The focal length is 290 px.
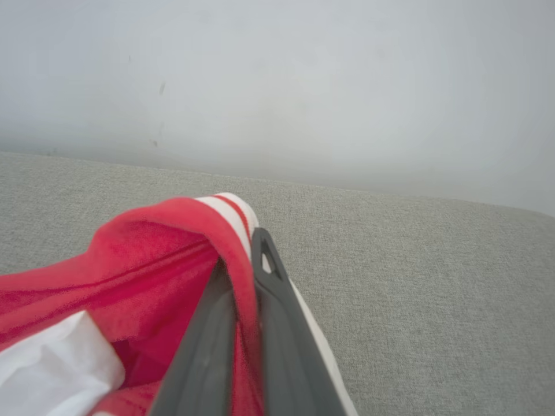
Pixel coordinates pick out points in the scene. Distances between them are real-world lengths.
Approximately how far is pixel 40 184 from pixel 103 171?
5.5cm

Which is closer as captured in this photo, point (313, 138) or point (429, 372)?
point (429, 372)

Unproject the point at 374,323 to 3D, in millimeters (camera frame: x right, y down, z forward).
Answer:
(62, 74, 179)

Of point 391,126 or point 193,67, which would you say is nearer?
point 193,67

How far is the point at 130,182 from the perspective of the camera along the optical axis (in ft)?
0.835

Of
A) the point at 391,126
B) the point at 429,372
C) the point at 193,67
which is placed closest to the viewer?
the point at 429,372

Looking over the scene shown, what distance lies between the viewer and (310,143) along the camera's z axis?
0.425m

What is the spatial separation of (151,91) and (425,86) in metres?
0.345

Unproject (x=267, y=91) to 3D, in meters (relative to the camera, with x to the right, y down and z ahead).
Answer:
(-0.013, -0.148, 0.372)

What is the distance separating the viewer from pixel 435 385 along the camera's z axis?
0.157 meters

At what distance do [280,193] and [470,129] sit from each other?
304mm

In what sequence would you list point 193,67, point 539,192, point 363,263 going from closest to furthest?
1. point 363,263
2. point 193,67
3. point 539,192

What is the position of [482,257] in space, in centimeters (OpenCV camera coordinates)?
(16.1, 3.9, 22.7)

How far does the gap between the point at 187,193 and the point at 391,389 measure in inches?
8.24

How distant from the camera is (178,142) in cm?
43.0

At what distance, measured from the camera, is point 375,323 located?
0.179 meters

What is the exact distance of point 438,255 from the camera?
8.81 inches

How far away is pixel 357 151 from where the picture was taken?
43.0 centimetres

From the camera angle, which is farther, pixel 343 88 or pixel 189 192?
pixel 343 88

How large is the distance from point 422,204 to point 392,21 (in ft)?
0.652

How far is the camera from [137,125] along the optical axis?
41.2cm

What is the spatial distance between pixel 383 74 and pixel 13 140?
562 millimetres

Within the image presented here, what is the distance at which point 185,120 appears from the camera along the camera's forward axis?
0.403 m
